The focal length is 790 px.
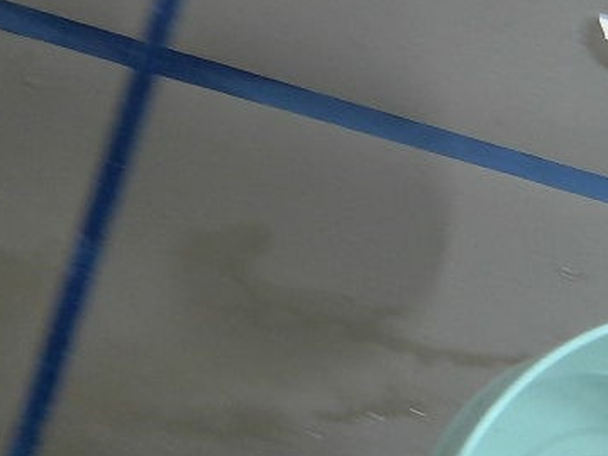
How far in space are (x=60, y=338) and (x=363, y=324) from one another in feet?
0.360

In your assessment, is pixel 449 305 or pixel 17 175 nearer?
pixel 17 175

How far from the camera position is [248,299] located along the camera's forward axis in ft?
0.969

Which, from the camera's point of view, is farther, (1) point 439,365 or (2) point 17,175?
(1) point 439,365

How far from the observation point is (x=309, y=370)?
299 mm

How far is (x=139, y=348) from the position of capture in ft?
0.950

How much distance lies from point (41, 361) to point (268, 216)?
0.094 meters

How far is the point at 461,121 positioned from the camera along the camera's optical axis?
30.9 centimetres

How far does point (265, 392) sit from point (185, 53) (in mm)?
129

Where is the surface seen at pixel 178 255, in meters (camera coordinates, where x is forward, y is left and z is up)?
(0.291, 0.045, -0.010)

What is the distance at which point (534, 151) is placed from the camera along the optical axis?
1.028ft

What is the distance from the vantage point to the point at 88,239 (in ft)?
0.943

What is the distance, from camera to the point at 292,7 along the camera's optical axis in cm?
29.8

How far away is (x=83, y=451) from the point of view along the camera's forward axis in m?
0.287

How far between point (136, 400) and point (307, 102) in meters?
0.125

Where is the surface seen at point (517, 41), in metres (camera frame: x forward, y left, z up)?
(0.312, -0.086, 0.075)

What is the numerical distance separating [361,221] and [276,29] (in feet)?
0.261

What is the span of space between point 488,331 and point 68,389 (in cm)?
15.8

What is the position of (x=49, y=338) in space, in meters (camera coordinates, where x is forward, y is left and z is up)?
(0.286, 0.089, -0.039)

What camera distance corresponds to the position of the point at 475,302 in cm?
30.8
